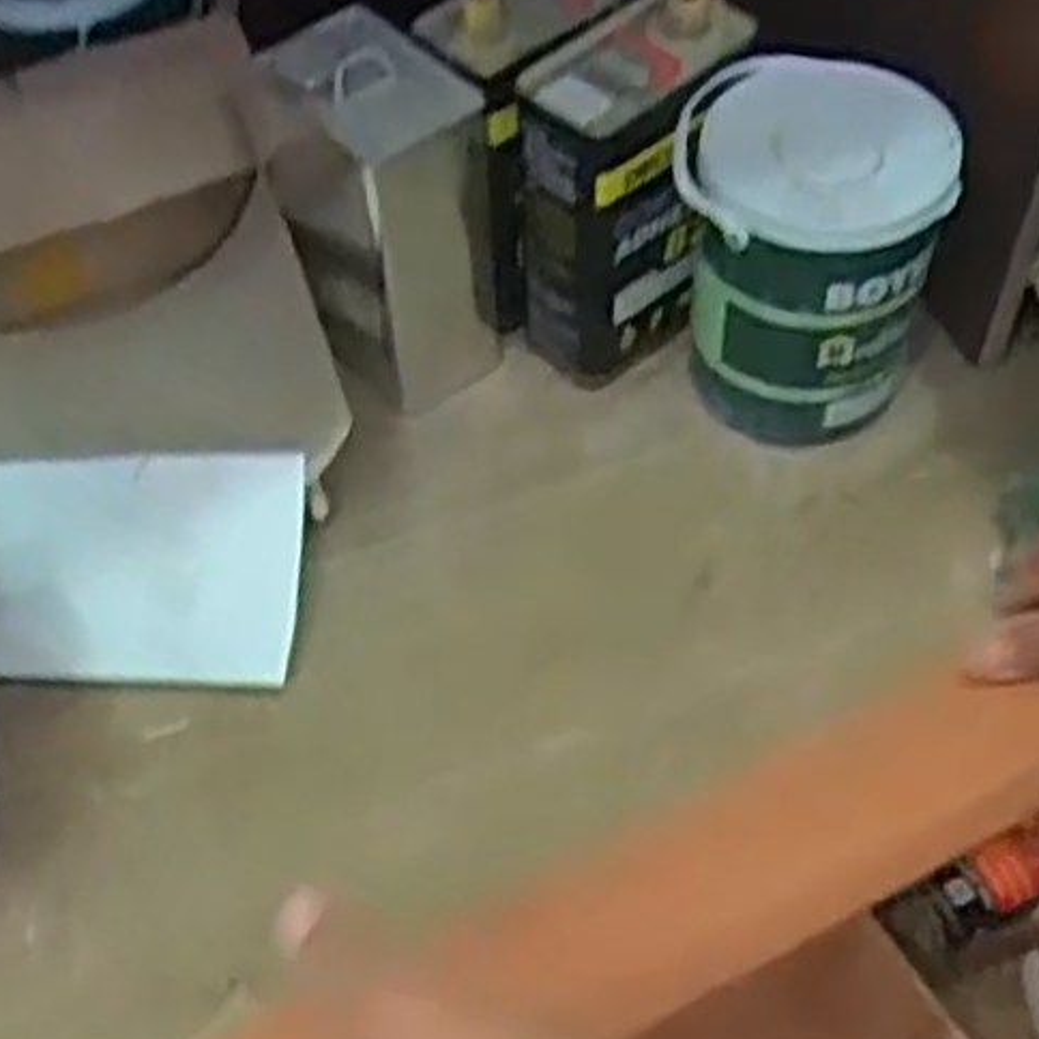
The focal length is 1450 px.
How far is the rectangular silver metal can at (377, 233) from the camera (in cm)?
108.5
